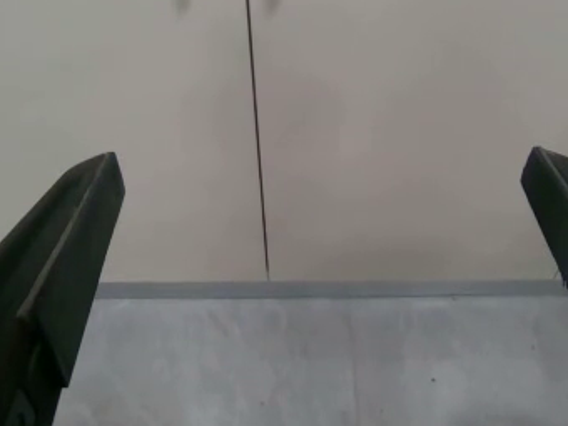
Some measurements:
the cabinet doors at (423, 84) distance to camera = 54.2 cm
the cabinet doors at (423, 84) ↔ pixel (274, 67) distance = 15.1 cm
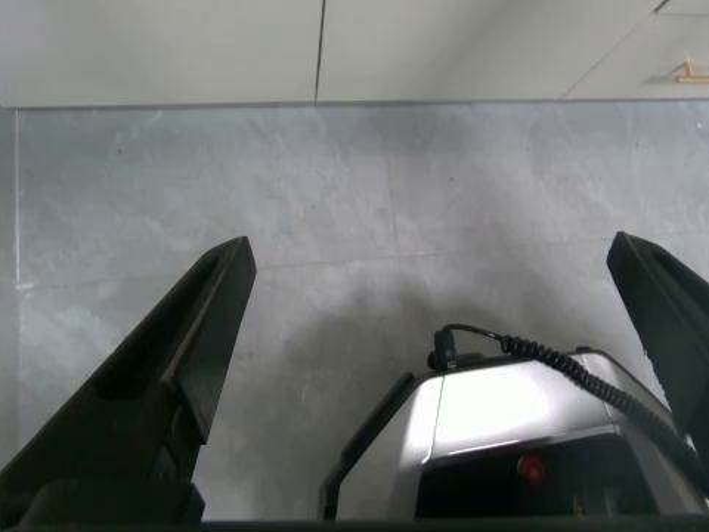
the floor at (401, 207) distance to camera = 82.7 cm
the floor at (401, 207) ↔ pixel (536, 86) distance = 29.0 cm
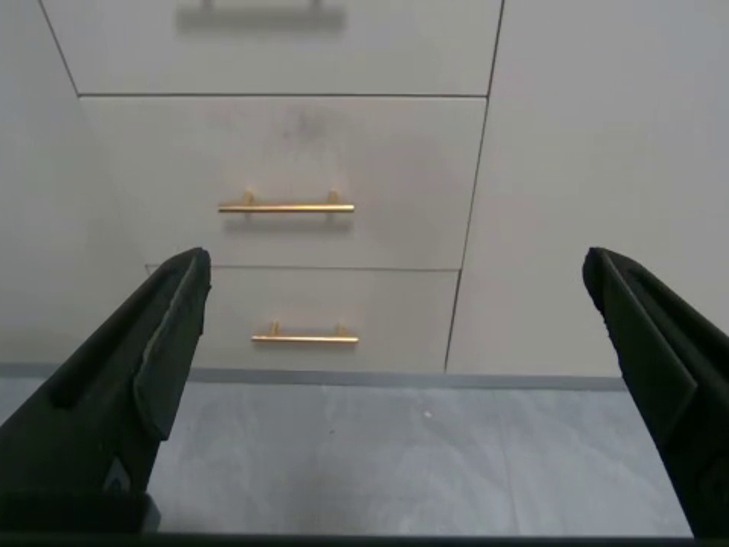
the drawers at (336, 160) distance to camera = 51.2 cm
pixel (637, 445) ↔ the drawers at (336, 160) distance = 65.5 cm
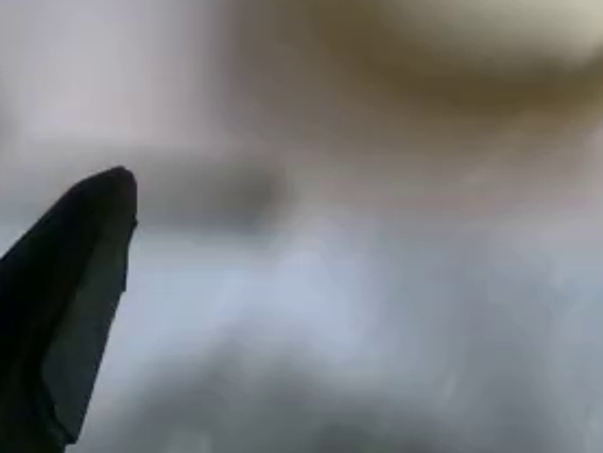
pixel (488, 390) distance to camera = 61.5 cm
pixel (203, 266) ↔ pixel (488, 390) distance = 30.3 cm
